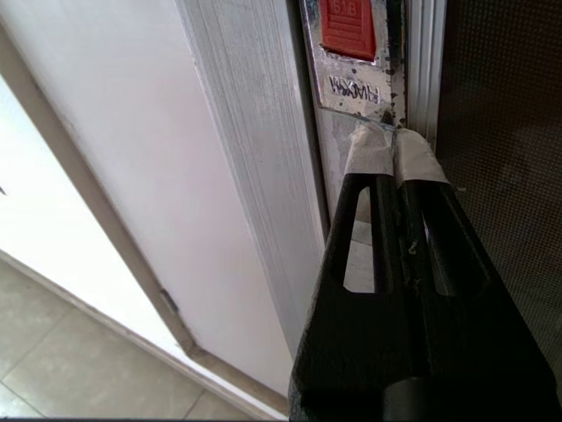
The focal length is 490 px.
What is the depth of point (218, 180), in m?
0.666
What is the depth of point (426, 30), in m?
0.104
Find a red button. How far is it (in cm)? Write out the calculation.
Location: (343, 1)
Edges: (321, 24), (371, 20)
Size in the image = sqrt((371 - 321)^2 + (24 - 20)^2) = 50 px
Real size ≈ 1.1 cm
Depth = focal length * real size / size in the image = 490 * 1.1 / 50 = 10.8 cm
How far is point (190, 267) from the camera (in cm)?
95.3
